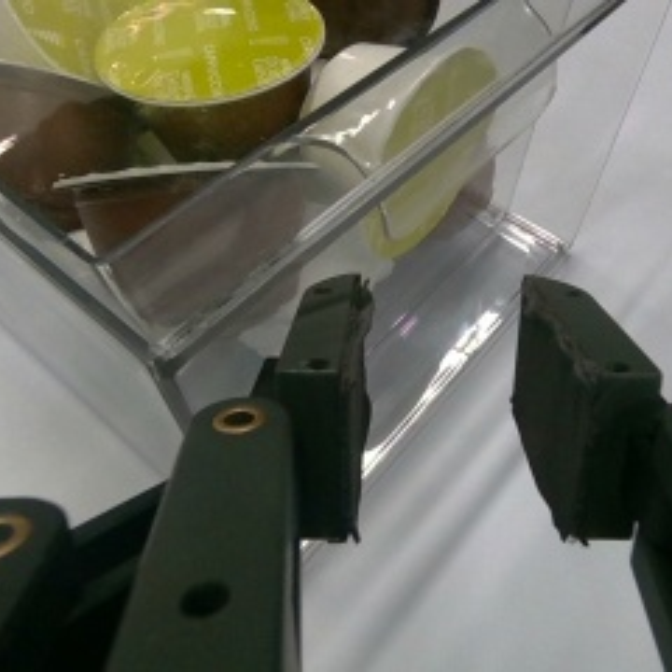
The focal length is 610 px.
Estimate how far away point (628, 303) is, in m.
0.22
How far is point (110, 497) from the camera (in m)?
0.17
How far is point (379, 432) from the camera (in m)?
0.18
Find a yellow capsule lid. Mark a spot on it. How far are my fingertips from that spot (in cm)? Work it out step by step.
Where the fingertips would meet: pixel (457, 347), depth ≈ 11.2 cm
Yellow capsule lid: pixel (191, 51), depth ≈ 13.9 cm
Forward = object depth − fingertip depth = 13.9 − 11.2 = 2.7 cm
Right of the fingertips ≈ -5.8 cm
Down from the fingertips ≈ -6.7 cm
Straight-line distance = √(forward² + right² + down²) = √(2.7² + (-5.8)² + (-6.7)²) = 9.3 cm
